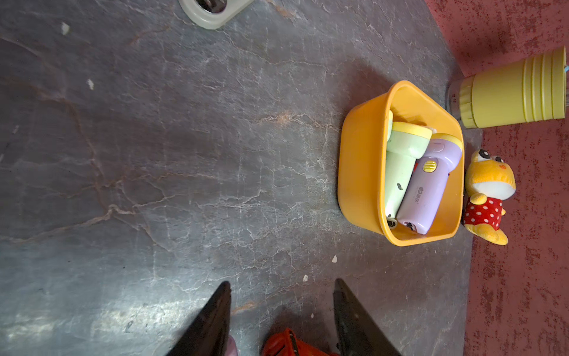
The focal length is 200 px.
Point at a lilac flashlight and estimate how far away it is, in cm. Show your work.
Pixel: (439, 161)
Endpoints: (409, 227), (450, 135)
Apparent size = sqrt((450 - 409)^2 + (227 - 135)^2) = 101 px
Real size ≈ 12.2 cm
Distance = focal length * real size / apparent size = 200 * 12.2 / 101 = 24.2 cm
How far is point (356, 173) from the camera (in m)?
0.212
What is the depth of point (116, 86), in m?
0.128
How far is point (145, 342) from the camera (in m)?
0.138
